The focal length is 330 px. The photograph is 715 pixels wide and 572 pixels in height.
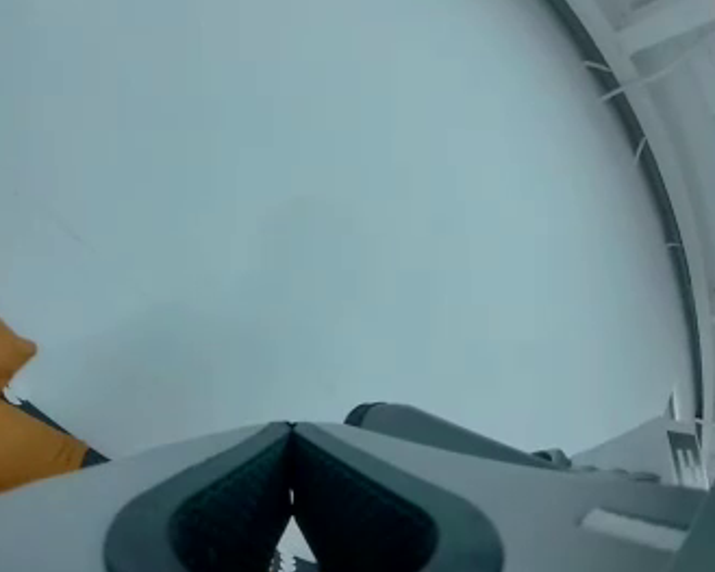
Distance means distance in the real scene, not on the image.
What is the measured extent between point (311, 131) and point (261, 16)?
310 mm

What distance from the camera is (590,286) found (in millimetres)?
1240

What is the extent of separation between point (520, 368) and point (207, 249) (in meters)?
0.98

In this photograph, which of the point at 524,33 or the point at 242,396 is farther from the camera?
the point at 524,33

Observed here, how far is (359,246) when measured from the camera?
723 millimetres

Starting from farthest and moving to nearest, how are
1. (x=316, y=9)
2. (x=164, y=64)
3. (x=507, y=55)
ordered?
(x=507, y=55), (x=316, y=9), (x=164, y=64)

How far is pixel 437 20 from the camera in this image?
83.4cm

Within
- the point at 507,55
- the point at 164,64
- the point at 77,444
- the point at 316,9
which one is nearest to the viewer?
the point at 77,444

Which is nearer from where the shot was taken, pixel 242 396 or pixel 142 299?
pixel 142 299

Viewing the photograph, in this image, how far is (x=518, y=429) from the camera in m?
1.04

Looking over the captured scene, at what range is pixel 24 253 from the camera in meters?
0.39

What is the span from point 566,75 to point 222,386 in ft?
5.66

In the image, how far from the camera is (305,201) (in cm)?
65.9

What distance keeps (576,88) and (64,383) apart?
2022mm

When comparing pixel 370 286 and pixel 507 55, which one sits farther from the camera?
pixel 507 55

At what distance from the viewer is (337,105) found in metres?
0.69

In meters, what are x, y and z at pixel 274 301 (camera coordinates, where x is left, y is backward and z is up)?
(0.163, -0.637, -0.032)

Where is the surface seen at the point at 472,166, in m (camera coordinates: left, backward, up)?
(-0.332, -0.887, 0.330)

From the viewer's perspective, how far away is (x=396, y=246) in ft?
2.52

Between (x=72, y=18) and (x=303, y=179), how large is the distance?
61.8cm

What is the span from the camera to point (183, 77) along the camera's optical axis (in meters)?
0.52

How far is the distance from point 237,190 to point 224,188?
0.086 feet

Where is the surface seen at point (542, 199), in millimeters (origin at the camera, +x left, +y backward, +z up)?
(-634, -1051, 282)
